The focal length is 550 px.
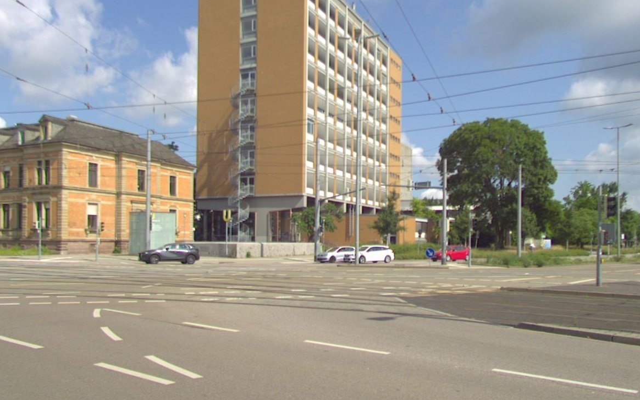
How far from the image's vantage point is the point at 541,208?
79.4 meters

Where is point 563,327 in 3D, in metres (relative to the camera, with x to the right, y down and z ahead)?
(4.27, 2.17, 9.62)

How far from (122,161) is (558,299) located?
52680 mm

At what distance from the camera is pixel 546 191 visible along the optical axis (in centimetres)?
7934

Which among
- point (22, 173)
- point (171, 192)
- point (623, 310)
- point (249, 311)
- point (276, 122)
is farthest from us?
point (276, 122)

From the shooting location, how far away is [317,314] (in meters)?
11.8

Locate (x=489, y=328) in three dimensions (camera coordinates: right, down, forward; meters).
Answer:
(3.13, 2.30, 10.09)

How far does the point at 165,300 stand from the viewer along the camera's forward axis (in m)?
14.6

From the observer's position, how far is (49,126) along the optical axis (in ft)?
181

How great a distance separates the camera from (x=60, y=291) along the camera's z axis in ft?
55.5

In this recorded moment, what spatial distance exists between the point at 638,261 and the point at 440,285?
3888 centimetres

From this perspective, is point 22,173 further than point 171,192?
No

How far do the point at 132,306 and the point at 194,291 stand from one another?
4337 mm

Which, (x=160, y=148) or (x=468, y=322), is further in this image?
(x=160, y=148)

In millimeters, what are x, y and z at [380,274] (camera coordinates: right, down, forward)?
(3034, 3682, 27646)

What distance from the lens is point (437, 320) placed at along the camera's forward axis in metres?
11.1

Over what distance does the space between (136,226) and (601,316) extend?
1852 inches

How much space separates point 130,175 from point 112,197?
3.21 m

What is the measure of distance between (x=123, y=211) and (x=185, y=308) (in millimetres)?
50264

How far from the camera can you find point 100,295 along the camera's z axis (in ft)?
51.4

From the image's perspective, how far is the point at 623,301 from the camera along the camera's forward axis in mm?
15642

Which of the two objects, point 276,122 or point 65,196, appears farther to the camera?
point 276,122

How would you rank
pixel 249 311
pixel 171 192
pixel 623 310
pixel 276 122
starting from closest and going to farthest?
pixel 249 311
pixel 623 310
pixel 171 192
pixel 276 122
